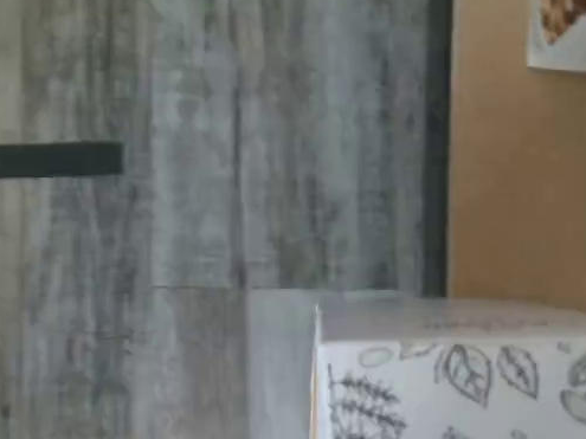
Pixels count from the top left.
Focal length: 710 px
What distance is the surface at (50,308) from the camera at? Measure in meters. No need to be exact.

0.40 meters, roughly.

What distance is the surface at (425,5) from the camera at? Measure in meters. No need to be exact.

0.40 meters, roughly.

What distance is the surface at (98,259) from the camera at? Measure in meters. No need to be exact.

0.40 meters, roughly.

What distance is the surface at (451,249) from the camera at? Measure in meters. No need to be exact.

0.32 meters, roughly.

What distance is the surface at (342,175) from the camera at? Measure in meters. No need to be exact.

0.39 meters, roughly.

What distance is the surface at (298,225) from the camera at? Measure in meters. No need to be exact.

0.39 meters, roughly.

